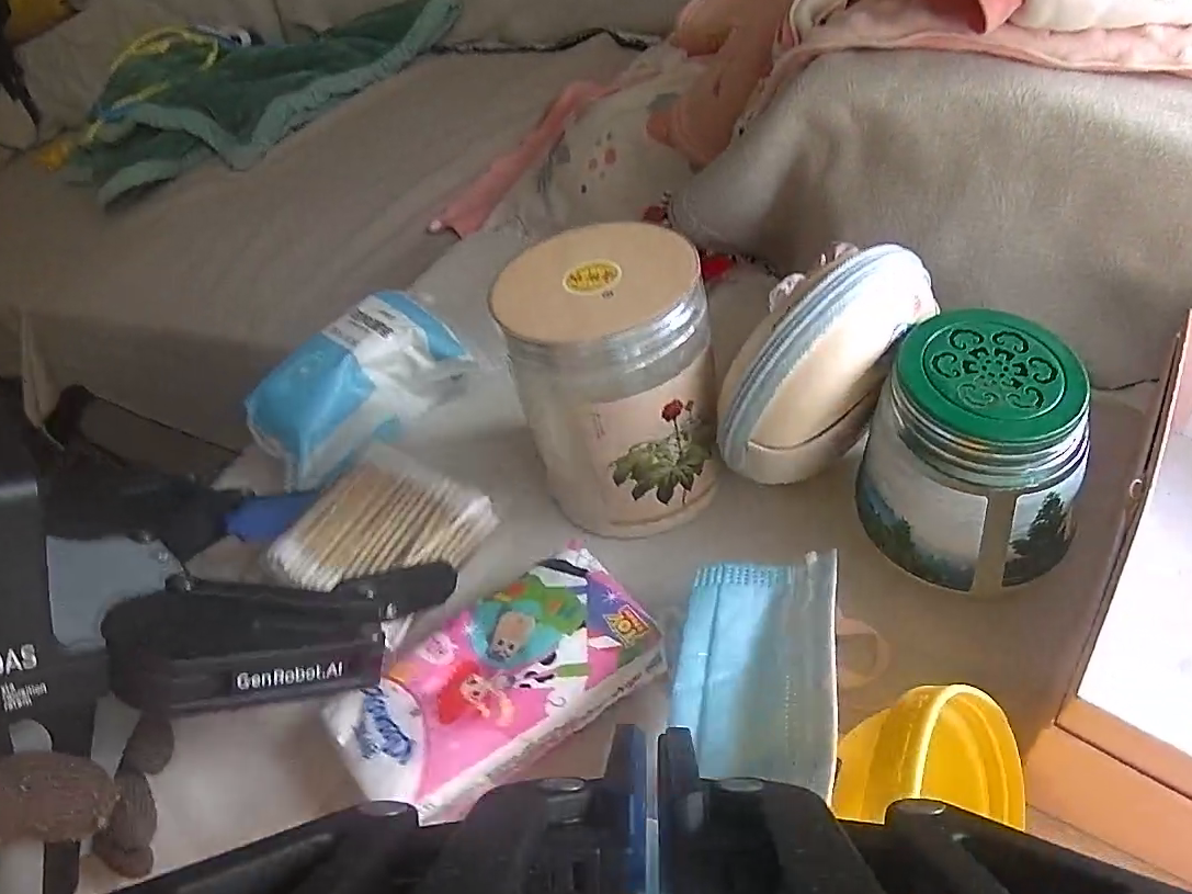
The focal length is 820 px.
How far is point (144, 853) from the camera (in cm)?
25.8
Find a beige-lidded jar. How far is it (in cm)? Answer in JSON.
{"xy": [609, 383], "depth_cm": 26.3}
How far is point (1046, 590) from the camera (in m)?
0.280
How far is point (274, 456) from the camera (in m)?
0.362
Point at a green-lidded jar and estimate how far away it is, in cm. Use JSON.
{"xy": [982, 460], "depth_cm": 23.3}
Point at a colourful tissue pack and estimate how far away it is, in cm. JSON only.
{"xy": [504, 690], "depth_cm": 26.3}
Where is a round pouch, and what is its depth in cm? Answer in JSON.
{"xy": [822, 394], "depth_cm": 25.8}
